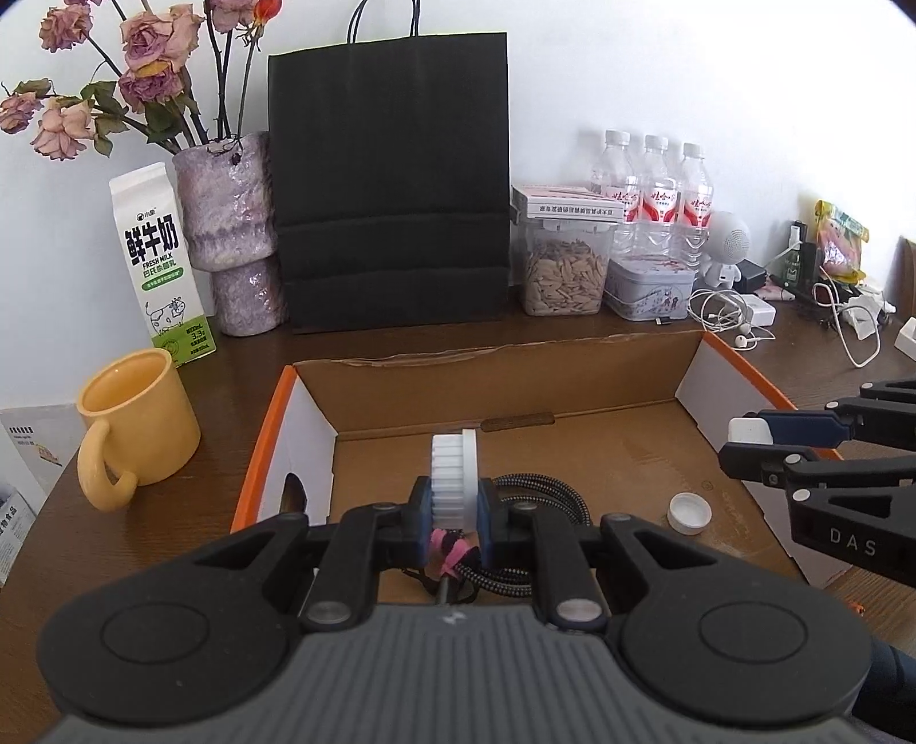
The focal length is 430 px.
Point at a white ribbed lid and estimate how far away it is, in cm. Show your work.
Position in the image: (454, 464)
Endpoints: (454, 434), (454, 529)
Apparent size = 529 - 434 = 95 px
True size: about 3.4 cm
Depth = focal length * true size / apparent size = 430 * 3.4 / 95 = 15.4 cm
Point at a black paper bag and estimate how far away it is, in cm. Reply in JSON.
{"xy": [389, 183], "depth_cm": 40.5}
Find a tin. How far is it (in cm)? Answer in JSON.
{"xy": [650, 285], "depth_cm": 46.2}
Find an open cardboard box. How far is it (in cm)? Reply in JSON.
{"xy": [487, 394], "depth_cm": 31.6}
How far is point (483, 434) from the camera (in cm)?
32.0
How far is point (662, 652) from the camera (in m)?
0.046
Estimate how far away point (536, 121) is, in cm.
47.1
